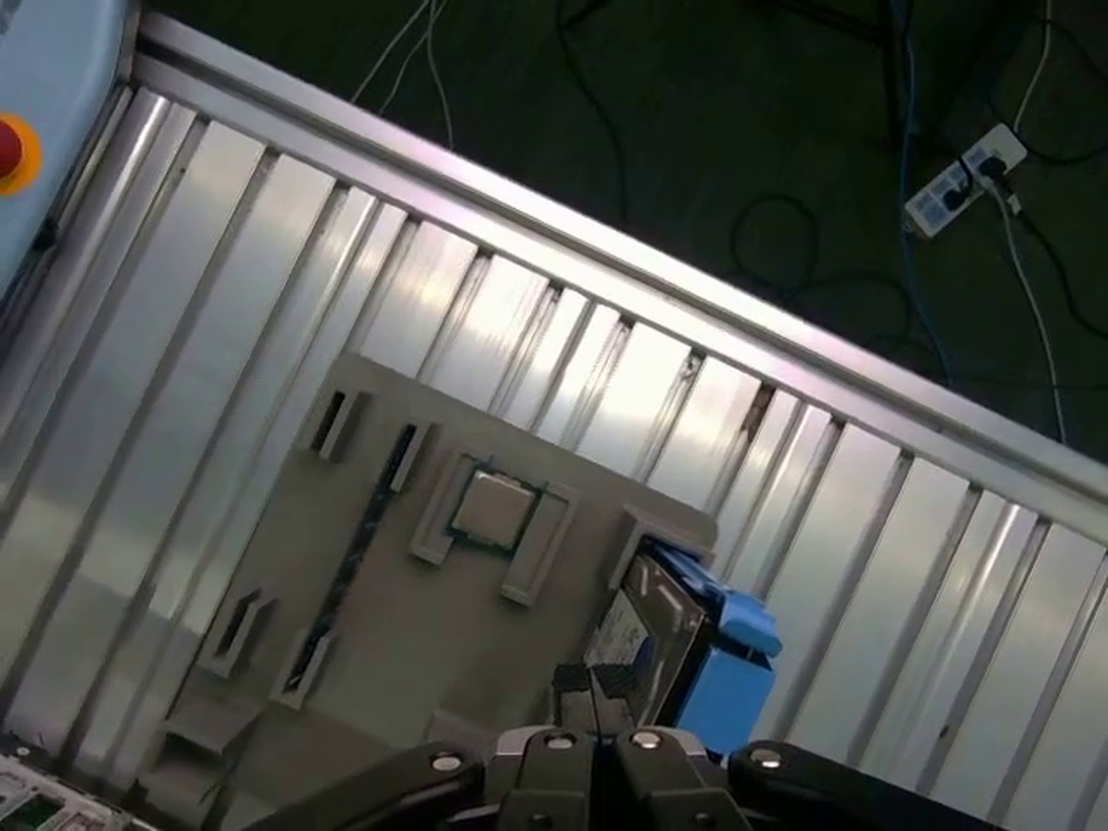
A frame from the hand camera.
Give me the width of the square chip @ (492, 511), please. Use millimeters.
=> It's about 32 mm across.
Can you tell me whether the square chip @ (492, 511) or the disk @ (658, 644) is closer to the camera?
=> The disk, by the look of it.
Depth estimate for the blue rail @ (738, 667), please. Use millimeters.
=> It's about 187 mm away.
